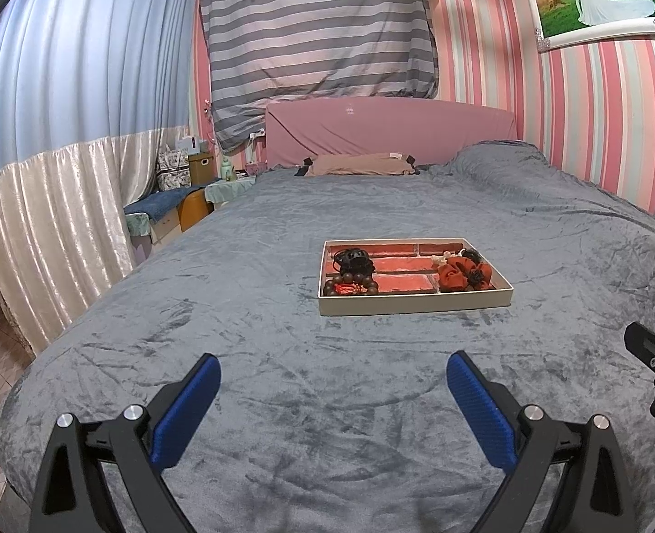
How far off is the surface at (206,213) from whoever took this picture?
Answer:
Looks like 77.3 inches.
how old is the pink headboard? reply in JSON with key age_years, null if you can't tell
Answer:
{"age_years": null}
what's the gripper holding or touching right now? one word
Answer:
Nothing
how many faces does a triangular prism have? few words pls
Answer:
Five faces
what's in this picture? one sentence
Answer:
A robot gripper with blue pads is open over a bed with a grey velvety cover, facing a shallow divided tray of small black and orange-red items, with a pink headboard, curtains and a striped wall behind.
